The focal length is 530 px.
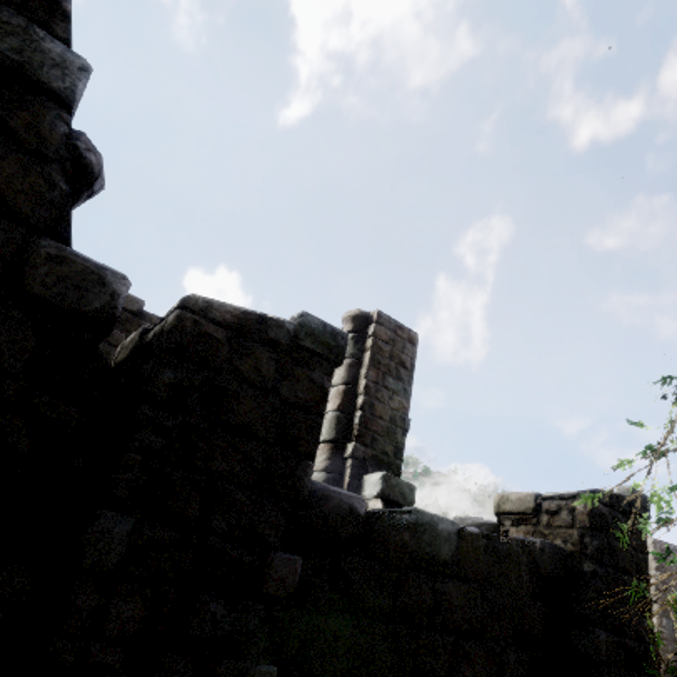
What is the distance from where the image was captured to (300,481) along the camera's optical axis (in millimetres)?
3758

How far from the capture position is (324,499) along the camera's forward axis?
4234 millimetres

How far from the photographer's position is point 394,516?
4.92 metres

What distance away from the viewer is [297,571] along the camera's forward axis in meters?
3.52

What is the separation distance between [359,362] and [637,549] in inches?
246

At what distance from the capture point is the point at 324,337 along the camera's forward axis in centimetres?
419

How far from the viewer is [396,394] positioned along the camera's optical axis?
11121 millimetres

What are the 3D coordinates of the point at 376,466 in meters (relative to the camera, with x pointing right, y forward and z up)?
(0.72, 10.16, -2.51)

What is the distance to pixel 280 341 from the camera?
13.1 ft

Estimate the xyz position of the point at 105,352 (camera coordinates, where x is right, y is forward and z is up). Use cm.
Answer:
(-538, 1248, -39)

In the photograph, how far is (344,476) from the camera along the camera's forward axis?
990cm

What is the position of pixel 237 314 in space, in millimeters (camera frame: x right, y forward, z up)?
(-715, 3822, 153)

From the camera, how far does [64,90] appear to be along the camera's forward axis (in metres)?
3.88

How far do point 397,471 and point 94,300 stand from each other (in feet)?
26.4

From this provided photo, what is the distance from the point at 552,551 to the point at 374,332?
621 centimetres
